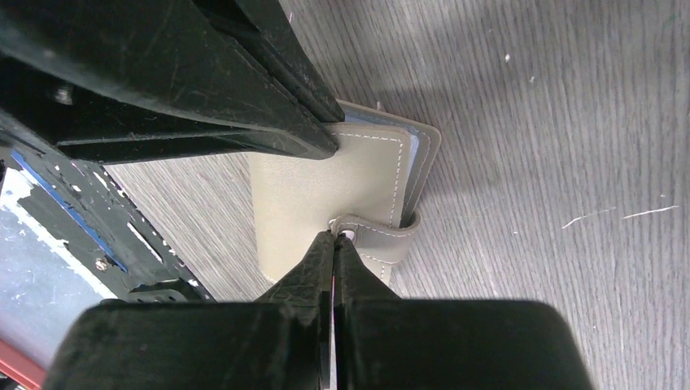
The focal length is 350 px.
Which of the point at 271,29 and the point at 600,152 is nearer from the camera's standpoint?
the point at 271,29

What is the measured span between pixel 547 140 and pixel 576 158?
1.3cm

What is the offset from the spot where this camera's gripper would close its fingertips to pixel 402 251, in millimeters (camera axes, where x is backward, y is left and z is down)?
(-1, -29, 4)

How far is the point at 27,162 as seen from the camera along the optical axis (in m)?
0.230

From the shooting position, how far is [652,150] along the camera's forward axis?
0.124 meters

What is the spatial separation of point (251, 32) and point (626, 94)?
0.399ft

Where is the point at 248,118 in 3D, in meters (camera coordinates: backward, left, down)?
(-0.075, 0.020, -0.017)

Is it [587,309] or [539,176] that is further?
[587,309]

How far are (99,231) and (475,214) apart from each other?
25.8cm

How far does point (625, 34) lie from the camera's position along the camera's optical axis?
10.7 cm

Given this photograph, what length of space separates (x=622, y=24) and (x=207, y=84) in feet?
0.401

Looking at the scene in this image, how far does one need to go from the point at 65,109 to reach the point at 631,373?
27.5 cm

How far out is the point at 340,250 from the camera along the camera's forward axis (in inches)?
4.83

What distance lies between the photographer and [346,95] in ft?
0.472

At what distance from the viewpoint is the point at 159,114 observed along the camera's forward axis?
3.34 inches

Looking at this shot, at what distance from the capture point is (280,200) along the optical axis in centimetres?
15.4

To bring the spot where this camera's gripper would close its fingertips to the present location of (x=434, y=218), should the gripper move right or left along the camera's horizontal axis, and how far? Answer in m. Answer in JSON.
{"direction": "right", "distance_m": 0.048}

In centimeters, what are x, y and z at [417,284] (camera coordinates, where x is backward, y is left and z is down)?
(-19.8, -4.3, 4.8)

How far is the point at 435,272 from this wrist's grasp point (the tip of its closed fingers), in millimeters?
70

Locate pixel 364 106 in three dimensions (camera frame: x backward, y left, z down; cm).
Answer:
(-14.4, -1.0, -3.8)

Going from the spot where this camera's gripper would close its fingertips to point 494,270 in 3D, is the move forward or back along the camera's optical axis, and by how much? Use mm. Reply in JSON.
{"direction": "forward", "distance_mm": 27}

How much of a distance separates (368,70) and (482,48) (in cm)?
4.1

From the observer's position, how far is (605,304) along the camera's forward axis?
0.170m

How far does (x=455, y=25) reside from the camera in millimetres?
118

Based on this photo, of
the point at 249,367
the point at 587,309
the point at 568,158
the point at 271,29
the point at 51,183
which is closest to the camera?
the point at 249,367

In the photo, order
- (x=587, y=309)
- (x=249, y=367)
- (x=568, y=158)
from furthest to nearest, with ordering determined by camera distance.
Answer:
(x=587, y=309) → (x=568, y=158) → (x=249, y=367)

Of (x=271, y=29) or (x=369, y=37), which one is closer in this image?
(x=271, y=29)
